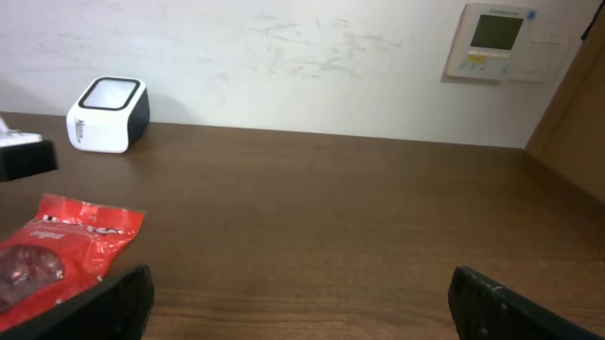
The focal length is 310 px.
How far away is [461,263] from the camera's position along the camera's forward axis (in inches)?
13.61

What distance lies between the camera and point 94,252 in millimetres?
278

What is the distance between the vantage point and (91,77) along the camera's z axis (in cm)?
56.9

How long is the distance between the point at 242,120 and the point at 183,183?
0.23 metres

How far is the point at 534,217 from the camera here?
44.6 cm

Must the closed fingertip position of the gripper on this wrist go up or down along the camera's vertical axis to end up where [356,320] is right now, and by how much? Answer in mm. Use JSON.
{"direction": "down", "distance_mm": 100}

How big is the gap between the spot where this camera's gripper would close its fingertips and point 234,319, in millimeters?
197

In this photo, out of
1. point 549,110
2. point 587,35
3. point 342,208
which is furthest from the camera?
point 549,110

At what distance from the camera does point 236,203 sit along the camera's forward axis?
0.40 meters

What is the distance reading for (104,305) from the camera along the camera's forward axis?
0.237 ft

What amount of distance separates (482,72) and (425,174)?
0.26m

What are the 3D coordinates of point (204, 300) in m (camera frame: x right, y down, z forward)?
(-0.085, 0.118, 0.272)

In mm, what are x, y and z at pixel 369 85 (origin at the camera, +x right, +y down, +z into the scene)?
(138, -165, 608)

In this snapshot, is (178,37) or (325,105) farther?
(325,105)

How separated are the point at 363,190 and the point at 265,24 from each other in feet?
1.11

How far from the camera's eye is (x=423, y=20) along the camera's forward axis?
555 mm

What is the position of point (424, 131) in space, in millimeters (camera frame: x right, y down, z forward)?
(272, -81, 665)

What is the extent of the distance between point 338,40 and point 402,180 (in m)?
0.28

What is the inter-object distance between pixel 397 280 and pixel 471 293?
25.3 cm

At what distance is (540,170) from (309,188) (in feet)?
1.58

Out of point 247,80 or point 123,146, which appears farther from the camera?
point 247,80

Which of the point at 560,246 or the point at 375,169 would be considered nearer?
the point at 560,246

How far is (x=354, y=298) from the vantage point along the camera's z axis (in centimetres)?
29.0

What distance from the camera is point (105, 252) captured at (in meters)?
0.28

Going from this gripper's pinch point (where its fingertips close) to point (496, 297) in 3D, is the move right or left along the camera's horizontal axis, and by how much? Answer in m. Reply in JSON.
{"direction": "right", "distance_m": 0.047}

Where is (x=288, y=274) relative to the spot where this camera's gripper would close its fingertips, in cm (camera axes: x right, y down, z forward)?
(-1.1, 7.1, 21.4)

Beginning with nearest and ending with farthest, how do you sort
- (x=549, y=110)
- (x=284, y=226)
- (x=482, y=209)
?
(x=284, y=226)
(x=482, y=209)
(x=549, y=110)
